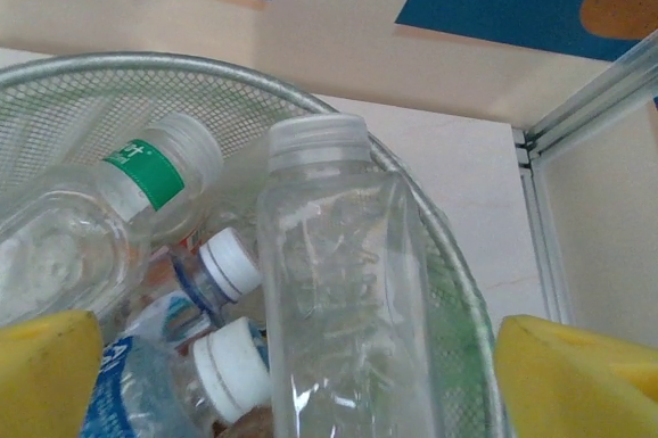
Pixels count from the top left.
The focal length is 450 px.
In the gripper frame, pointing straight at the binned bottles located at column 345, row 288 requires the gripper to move down.
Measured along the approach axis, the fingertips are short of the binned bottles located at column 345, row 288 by 3.9 cm.
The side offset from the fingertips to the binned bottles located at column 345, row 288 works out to 1.5 cm to the right.
